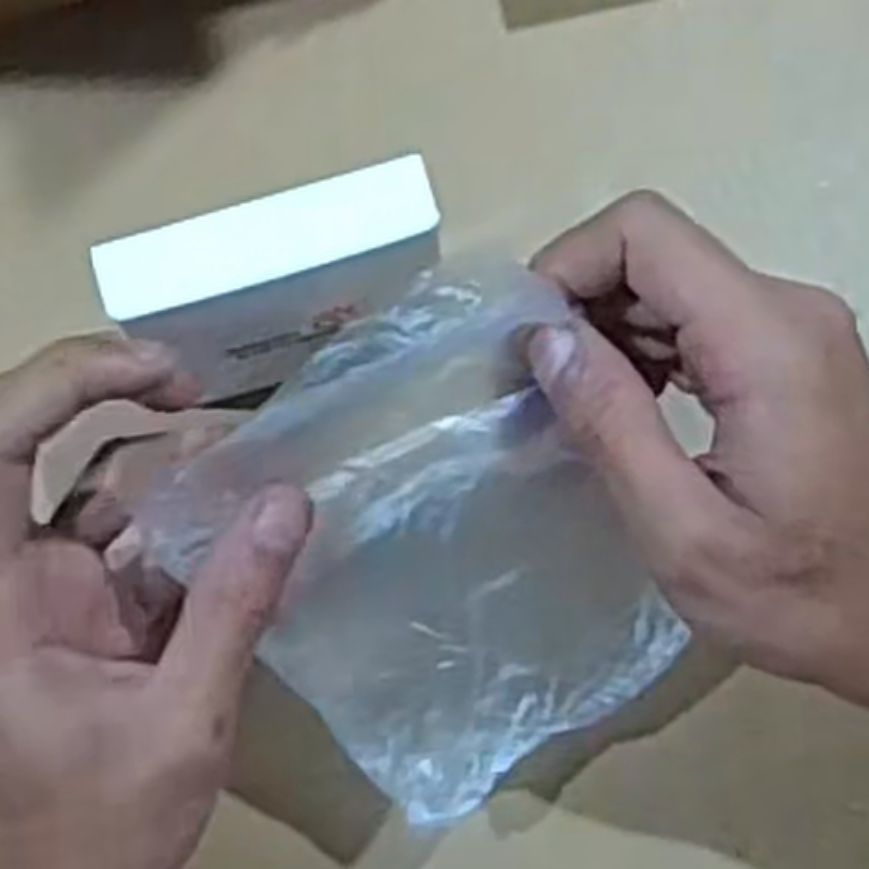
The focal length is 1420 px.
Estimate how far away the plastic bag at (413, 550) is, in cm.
35.6
